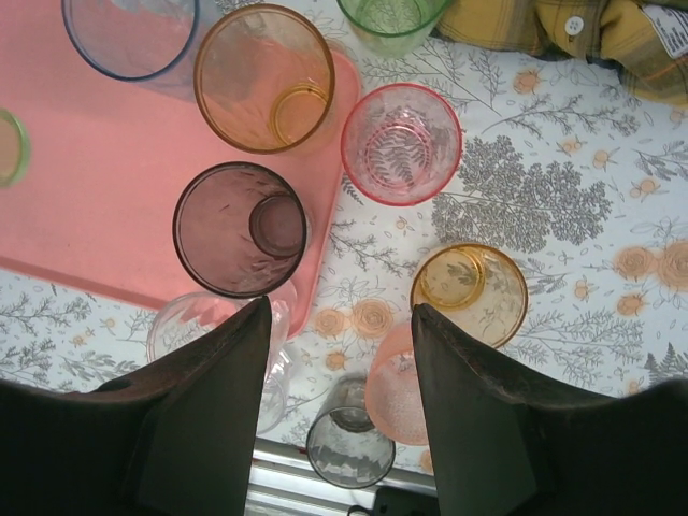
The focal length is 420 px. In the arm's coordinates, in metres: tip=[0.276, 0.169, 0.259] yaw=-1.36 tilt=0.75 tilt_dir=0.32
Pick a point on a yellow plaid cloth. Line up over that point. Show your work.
Yellow plaid cloth: pixel (617, 34)
Spot straight below the gripper: (374, 244)
Gap right in the image ≈ 0.174 m
Gap up in the image ≈ 0.157 m
Image right, in the arm's axes = (cos(yaw), sin(yaw)) = (cos(-1.36), sin(-1.36)) = (0.209, -0.978)
Image up, in the arm's axes = (-sin(yaw), cos(yaw)) = (0.978, 0.209)
Move = gap right × image right + gap up × image up = 0.174 × (0.209, -0.978) + 0.157 × (0.978, 0.209) = (0.190, -0.137) m
Goal = tip + move = (0.276, 0.169) + (0.190, -0.137) = (0.466, 0.032) m
Length of the move = √(0.190² + (-0.137)²) = 0.234 m
Already lined up (within 0.02 m)? 0.234 ≥ 0.02, so no
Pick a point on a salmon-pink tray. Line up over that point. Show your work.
Salmon-pink tray: pixel (120, 147)
Spot straight below the gripper: (374, 244)
Gap right in the image ≈ -0.239 m
Gap up in the image ≈ 0.091 m
Image right, in the arm's axes = (cos(yaw), sin(yaw)) = (cos(-1.36), sin(-1.36)) = (0.209, -0.978)
Image up, in the arm's axes = (-sin(yaw), cos(yaw)) = (0.978, 0.209)
Move = gap right × image right + gap up × image up = -0.239 × (0.209, -0.978) + 0.091 × (0.978, 0.209) = (0.039, 0.253) m
Goal = tip + move = (0.276, 0.169) + (0.039, 0.253) = (0.315, 0.422) m
Length of the move = √(0.039² + 0.253²) = 0.256 m
Already lined up (within 0.02 m)? 0.256 ≥ 0.02, so no
